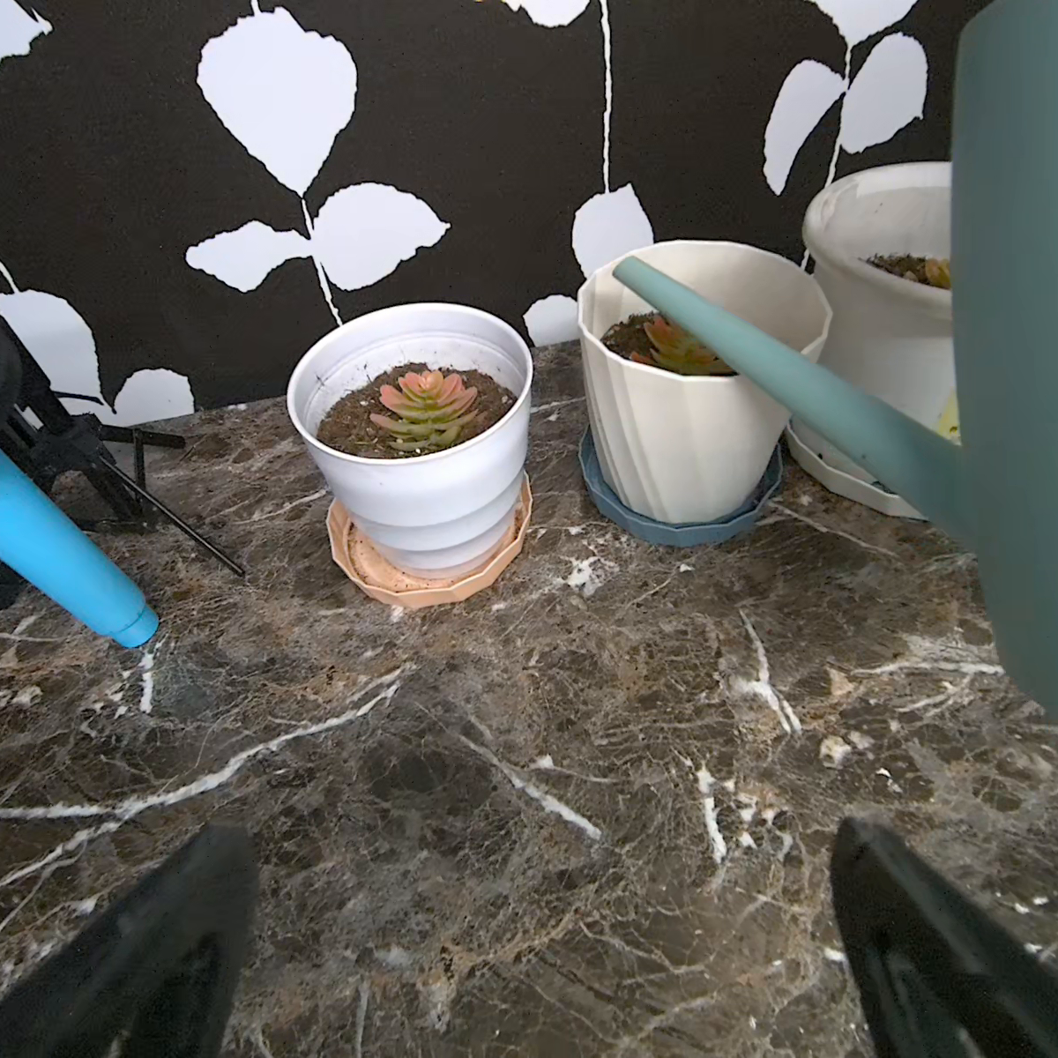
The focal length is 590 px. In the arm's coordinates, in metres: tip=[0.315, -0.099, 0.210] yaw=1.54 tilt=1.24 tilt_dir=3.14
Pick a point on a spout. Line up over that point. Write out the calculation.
Spout: pixel (881, 438)
Spot straight below the gripper: (576, 1018)
Error right in the image ≈ 0.114 m
Error up in the image ≈ 0.129 m
Image right, in the arm's axes = (cos(yaw), sin(yaw)) = (cos(1.54), sin(1.54)) = (0.031, 1.000)
Image up, in the arm's axes = (-sin(yaw), cos(yaw)) = (-1.000, 0.031)
Move = error right × image right + error up × image up = 0.114 × (0.031, 1.000) + 0.129 × (-1.000, 0.031) = (-0.125, 0.118) m
Target = tip + move = (0.315, -0.099) + (-0.125, 0.118) = (0.190, 0.019) m
Distance to move = √((-0.125)² + 0.118²) = 0.172 m
Lined up to begin with (within 0.02 m)? 0.172 ≥ 0.02, so no
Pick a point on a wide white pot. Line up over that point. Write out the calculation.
Wide white pot: pixel (428, 504)
Spot straight below the gripper: (576, 1018)
Error right in the image ≈ -0.065 m
Error up in the image ≈ 0.182 m
Image right, in the arm's axes = (cos(yaw), sin(yaw)) = (cos(1.54), sin(1.54)) = (0.031, 1.000)
Image up, in the arm's axes = (-sin(yaw), cos(yaw)) = (-1.000, 0.031)
Move = error right × image right + error up × image up = -0.065 × (0.031, 1.000) + 0.182 × (-1.000, 0.031) = (-0.184, -0.059) m
Target = tip + move = (0.315, -0.099) + (-0.184, -0.059) = (0.131, -0.158) m
Distance to move = √((-0.184)² + (-0.059)²) = 0.193 m
Lined up to begin with (within 0.02 m)? 0.193 ≥ 0.02, so no
